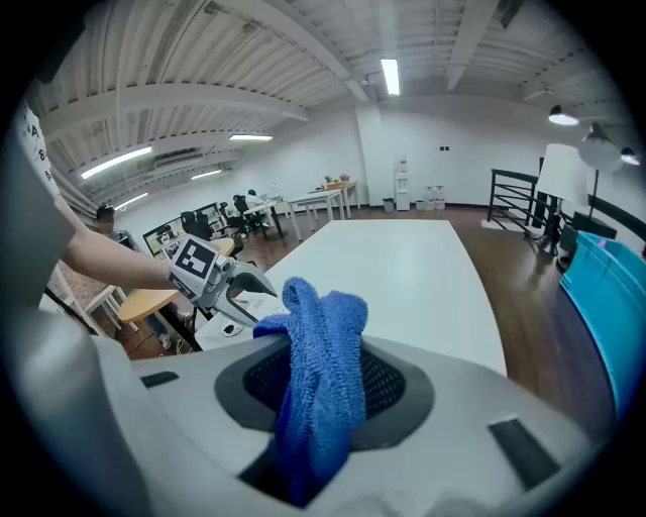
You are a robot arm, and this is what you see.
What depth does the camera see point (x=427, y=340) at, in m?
The camera is 0.197 meters from point (x=427, y=340).
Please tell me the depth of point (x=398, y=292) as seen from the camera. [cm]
Estimated at 30.5 centimeters.
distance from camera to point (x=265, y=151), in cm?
The camera is 415.4 centimeters from point (x=265, y=151).
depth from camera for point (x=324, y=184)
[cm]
About 402.8 centimeters.
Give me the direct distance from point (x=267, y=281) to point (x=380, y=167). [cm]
Looks like 376.9 centimeters.
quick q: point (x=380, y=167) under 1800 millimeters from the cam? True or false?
false
